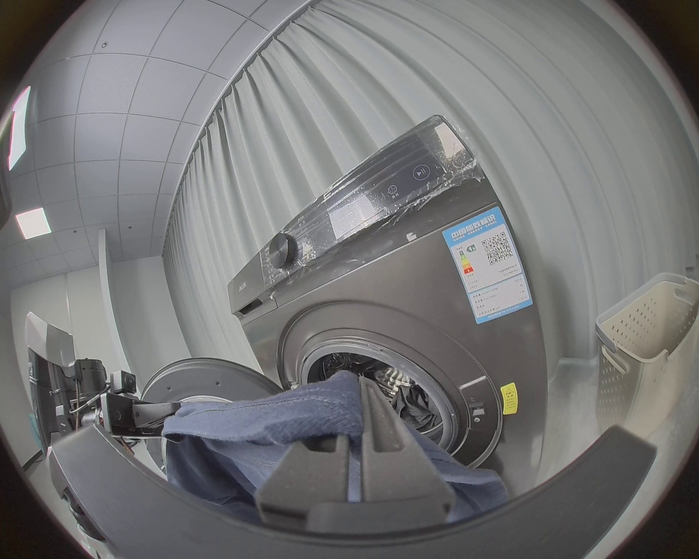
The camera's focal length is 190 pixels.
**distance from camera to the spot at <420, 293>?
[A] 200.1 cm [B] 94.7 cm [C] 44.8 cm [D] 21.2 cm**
[D]

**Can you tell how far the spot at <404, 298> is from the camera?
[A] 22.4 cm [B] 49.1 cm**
[A]

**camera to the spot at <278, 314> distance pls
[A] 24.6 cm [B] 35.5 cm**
[B]

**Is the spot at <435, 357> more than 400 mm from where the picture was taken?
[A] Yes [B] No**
[B]

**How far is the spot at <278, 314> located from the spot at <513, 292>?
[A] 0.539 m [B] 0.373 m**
[B]

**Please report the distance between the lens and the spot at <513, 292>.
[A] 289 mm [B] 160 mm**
[B]

